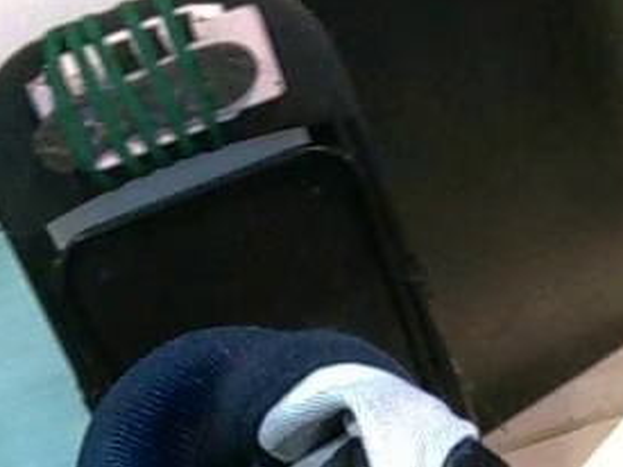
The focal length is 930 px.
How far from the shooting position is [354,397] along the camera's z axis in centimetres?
9.9

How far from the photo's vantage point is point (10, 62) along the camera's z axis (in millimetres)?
938

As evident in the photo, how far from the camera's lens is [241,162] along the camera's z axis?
1.010 meters

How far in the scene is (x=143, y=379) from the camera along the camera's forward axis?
0.124m

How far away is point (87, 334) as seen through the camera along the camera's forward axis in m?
0.965

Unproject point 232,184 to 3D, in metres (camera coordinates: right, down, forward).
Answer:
(-0.087, -0.050, 0.989)

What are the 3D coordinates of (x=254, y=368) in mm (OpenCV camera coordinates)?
(-8, 18, 116)

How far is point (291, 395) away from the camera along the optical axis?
106mm

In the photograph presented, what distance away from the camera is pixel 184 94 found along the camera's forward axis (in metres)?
0.988

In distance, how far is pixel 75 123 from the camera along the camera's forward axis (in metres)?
0.962

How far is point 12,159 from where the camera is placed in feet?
3.118

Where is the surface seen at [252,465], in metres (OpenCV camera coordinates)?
(-0.008, 0.029, 0.112)
